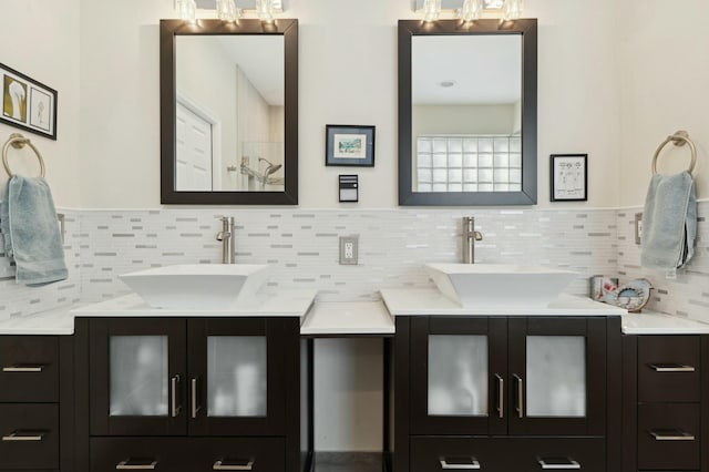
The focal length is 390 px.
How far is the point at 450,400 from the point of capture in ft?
4.62

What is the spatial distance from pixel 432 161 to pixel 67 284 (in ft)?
5.99

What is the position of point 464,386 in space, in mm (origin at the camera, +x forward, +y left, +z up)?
(1410, -398, -541)

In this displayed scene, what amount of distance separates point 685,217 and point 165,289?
6.30 ft

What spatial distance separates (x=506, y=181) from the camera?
190 cm

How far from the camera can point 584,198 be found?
1.92 m

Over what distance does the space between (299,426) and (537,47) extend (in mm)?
2006

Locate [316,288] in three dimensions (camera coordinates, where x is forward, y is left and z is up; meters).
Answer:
(1.91, 0.19, -0.26)

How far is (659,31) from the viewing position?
5.48ft

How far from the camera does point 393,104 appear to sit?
75.4 inches

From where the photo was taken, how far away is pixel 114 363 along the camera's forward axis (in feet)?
4.54

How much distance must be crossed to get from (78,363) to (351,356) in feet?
3.68

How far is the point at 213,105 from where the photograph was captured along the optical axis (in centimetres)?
190

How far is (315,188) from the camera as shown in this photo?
1927mm

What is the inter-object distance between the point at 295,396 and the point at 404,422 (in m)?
0.40

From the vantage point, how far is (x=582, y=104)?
6.30ft

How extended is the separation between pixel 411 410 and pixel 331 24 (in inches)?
69.4

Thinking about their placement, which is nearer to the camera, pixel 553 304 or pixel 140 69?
pixel 553 304

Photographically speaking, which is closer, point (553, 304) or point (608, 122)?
point (553, 304)

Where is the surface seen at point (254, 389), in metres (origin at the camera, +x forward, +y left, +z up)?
(1.39, 0.36, -0.55)
